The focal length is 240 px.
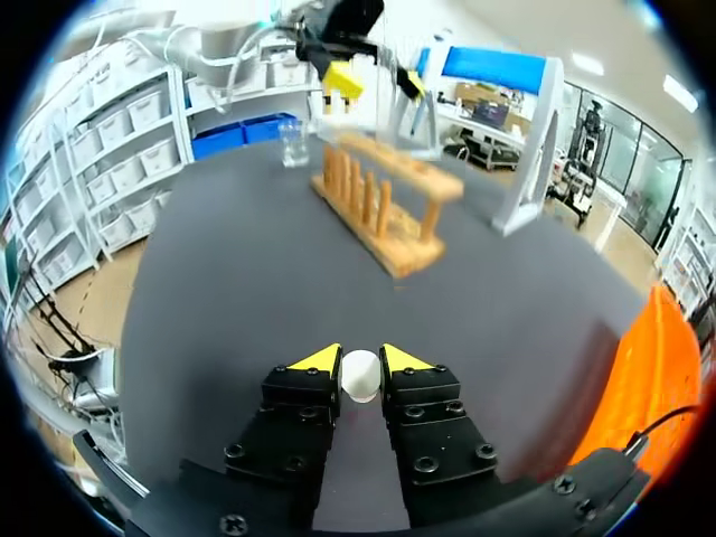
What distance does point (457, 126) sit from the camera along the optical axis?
281.7cm

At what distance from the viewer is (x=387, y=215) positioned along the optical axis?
0.23 m

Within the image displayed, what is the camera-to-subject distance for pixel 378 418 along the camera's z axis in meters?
0.13

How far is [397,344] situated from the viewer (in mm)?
175

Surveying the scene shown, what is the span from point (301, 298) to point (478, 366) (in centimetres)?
16.2

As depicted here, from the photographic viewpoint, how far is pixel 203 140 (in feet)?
4.07

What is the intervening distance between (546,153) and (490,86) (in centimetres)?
403.6

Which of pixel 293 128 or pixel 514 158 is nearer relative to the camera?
pixel 293 128

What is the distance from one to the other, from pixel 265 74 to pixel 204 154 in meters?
0.74

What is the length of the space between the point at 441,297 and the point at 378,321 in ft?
0.21

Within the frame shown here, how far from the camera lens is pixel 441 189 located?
0.18m

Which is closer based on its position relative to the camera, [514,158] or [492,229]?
[492,229]

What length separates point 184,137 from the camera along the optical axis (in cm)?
118.0

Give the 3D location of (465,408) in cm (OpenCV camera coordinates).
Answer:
(7.3, 10.5, 13.3)

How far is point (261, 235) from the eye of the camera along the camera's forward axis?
10.71 inches

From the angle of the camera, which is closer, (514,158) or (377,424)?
(377,424)

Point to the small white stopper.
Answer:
[360, 377]

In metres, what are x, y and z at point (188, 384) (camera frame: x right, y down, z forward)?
(-0.140, 0.099, 0.131)
